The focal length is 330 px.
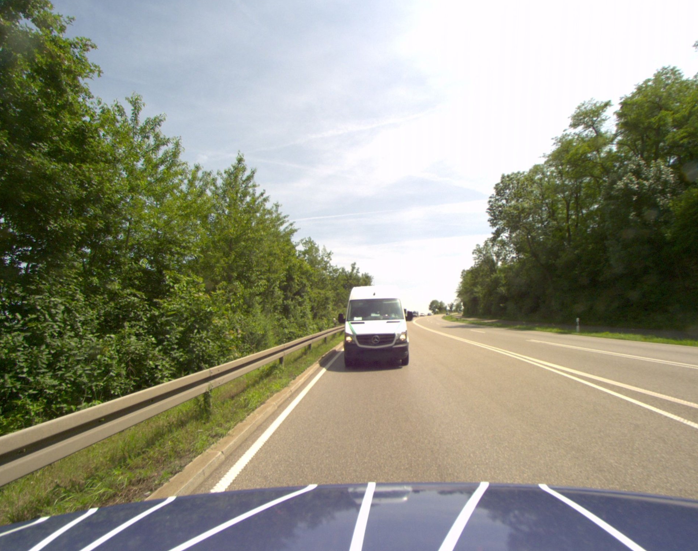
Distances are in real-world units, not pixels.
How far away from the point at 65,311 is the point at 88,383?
4.12 ft

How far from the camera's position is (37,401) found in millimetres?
4587

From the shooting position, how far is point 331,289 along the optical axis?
103 feet

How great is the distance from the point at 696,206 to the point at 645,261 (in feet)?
20.9

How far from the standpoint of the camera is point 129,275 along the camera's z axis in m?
7.64

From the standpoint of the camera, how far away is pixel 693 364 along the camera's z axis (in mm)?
8288

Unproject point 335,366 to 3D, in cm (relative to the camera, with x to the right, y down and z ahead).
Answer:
(-41, 300, 1061)

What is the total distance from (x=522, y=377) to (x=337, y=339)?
13271 millimetres

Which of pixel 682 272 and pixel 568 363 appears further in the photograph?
pixel 682 272

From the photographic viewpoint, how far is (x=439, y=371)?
898 centimetres

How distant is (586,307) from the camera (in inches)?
1210

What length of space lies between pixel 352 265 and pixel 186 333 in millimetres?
49453

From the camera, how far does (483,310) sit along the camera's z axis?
6990 centimetres

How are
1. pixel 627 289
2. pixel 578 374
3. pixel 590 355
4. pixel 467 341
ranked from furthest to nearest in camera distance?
pixel 627 289, pixel 467 341, pixel 590 355, pixel 578 374

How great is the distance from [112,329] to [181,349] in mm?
1419

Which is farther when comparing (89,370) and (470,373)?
(470,373)

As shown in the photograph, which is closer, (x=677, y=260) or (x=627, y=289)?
(x=677, y=260)

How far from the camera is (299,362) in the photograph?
11414 mm

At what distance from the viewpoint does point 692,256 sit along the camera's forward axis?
22291 millimetres

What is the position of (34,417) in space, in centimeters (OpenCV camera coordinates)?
(-441, 202, 483)

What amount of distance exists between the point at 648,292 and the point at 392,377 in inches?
1058

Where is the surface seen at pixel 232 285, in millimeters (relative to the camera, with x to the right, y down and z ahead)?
(-4095, 415, 12245)

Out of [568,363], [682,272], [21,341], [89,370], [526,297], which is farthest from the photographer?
[526,297]
